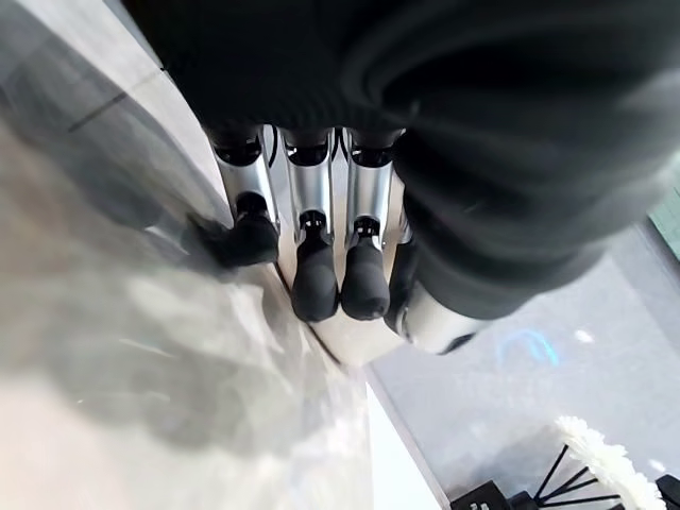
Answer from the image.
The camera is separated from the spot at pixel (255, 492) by 6.9cm.
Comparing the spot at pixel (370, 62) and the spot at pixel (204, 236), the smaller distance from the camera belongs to the spot at pixel (370, 62).
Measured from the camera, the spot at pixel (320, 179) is 13.3cm away.
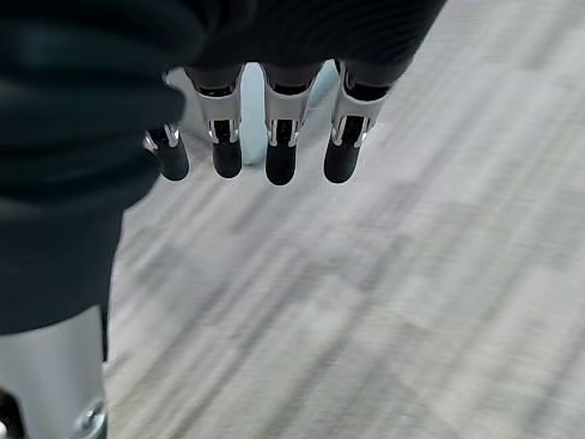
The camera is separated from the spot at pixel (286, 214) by 71.9cm.
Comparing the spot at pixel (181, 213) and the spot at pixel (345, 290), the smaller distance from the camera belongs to the spot at pixel (345, 290).
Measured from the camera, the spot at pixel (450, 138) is 71.1cm away.
